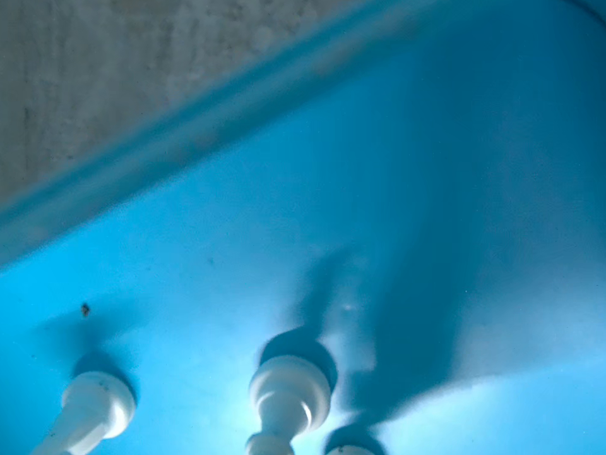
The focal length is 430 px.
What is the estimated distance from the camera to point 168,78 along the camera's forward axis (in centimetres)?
9.1

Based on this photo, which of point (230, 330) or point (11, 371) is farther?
point (11, 371)

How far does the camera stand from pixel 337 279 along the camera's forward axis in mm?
93

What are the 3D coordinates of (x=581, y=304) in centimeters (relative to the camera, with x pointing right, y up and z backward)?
(5.7, -1.5, -8.1)

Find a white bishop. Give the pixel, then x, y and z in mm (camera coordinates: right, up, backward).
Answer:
(279, 404), at (-5, -36, -93)

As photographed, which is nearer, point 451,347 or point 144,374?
point 451,347

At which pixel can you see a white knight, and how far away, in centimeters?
(82, 424), 10.5 centimeters

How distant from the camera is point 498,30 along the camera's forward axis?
0.071 metres

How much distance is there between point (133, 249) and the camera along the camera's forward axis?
0.335 feet

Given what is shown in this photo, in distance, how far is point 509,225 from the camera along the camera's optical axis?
0.264ft

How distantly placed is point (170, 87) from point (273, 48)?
2.3 cm

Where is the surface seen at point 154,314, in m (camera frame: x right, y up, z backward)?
(-0.035, -0.020, -0.107)

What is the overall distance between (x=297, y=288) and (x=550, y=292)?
5.3 centimetres

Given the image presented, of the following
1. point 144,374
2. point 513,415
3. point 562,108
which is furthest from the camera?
point 144,374

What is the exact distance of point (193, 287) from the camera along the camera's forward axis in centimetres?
10.2

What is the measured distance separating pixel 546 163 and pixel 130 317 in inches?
3.88

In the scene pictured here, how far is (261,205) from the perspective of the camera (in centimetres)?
9.1

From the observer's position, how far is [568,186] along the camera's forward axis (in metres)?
0.076
